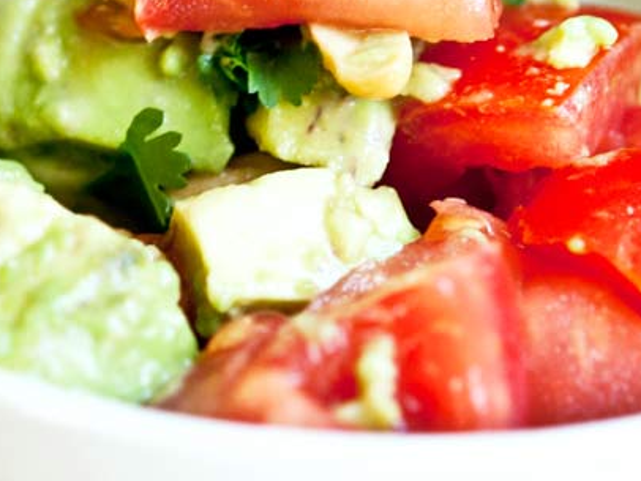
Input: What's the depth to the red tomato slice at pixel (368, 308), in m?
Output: 0.267 meters
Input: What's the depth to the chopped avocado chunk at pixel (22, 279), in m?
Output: 0.273 meters
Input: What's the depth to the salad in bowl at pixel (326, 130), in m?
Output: 0.300 meters
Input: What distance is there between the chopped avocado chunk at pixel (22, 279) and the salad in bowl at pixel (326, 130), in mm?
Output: 44 millimeters
